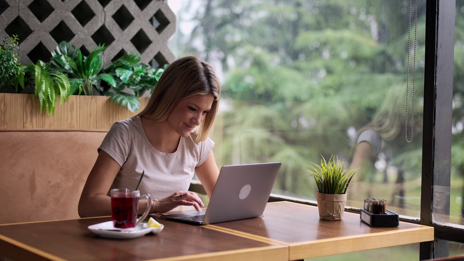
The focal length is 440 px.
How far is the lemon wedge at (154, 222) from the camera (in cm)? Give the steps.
Edge pixels: (147, 224), (162, 224)
Actual size ≈ 4.3 cm
Apparent size = 162 - 147 = 15 px
Depth = focal length · actual size / apparent size = 440 · 4.3 / 15 = 126.1 cm
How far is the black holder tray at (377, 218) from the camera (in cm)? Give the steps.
Edge pixels: (359, 217), (398, 218)
Actual size ≈ 12.9 cm
Apparent size = √((398 - 359)² + (218 - 217)²) = 39 px
Depth = focal length · actual size / apparent size = 440 · 12.9 / 39 = 145.5 cm
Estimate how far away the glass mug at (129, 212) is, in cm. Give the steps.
Edge pixels: (127, 189), (128, 230)
Actual size ≈ 11.1 cm
Apparent size = √((128 - 127)² + (230 - 189)²) = 41 px
Depth = focal length · actual size / apparent size = 440 · 11.1 / 41 = 119.1 cm
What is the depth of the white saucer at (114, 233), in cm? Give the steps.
Edge pixels: (87, 228), (161, 230)
Actual size ≈ 19.7 cm
Apparent size = √((161 - 87)² + (230 - 228)²) = 74 px
Depth = focal length · actual size / apparent size = 440 · 19.7 / 74 = 117.1 cm
